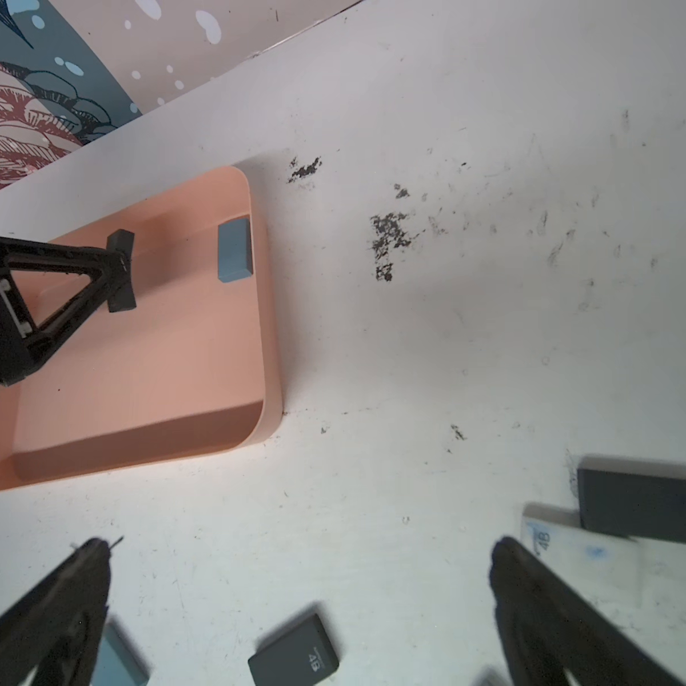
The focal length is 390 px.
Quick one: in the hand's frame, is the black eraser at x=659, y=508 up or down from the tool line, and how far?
Down: 4.8 cm
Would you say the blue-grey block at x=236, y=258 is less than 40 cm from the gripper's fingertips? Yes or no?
Yes
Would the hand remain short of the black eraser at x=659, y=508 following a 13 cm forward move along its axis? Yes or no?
No
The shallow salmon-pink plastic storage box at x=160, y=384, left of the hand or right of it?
Left
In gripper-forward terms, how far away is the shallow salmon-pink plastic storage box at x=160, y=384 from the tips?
Approximately 18.3 cm
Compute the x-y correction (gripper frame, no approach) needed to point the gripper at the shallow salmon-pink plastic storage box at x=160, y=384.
Left: 10.7 cm, down: 7.0 cm
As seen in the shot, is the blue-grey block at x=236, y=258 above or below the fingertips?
Above
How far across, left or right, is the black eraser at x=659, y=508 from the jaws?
Right: 15.6 cm
